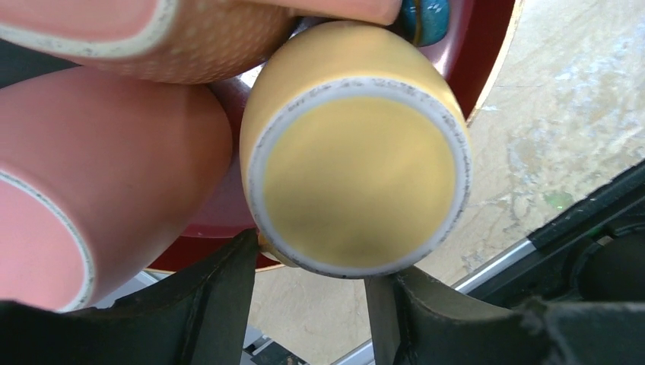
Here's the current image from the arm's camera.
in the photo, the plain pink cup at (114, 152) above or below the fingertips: above
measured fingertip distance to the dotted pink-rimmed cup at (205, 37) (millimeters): 95
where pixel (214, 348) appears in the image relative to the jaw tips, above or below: below
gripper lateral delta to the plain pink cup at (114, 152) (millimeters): 57 to the left
